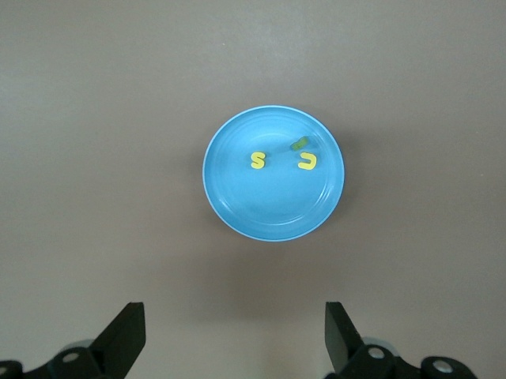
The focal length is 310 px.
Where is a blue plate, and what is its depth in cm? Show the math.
Pixel: (278, 201)
Edge pixels: (202, 173), (343, 173)
Apparent span = 343 − 202 = 141 px
Physical span ≈ 19.6 cm
Distance from the camera = focal length × physical span / apparent span = 310 × 19.6 / 141 = 43.1 cm
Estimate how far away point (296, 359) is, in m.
0.557
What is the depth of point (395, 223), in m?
0.460
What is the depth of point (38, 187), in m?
0.487
